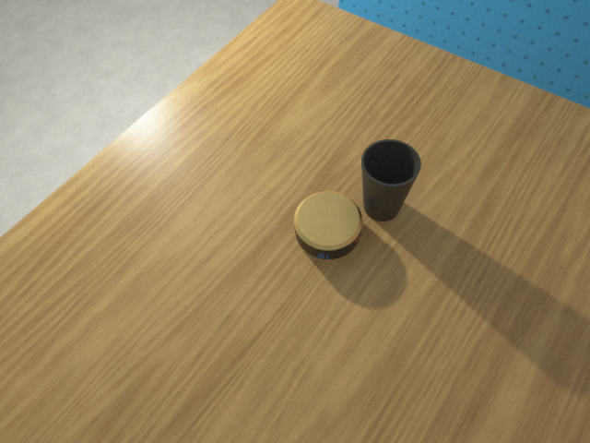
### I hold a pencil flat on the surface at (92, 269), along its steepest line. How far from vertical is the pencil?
about 90°

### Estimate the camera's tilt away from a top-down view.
about 30°

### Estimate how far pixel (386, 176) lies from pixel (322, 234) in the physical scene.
about 12.0 cm

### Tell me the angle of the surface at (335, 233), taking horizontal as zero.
about 0°

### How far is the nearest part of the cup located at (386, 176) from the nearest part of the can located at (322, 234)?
about 1.2 cm

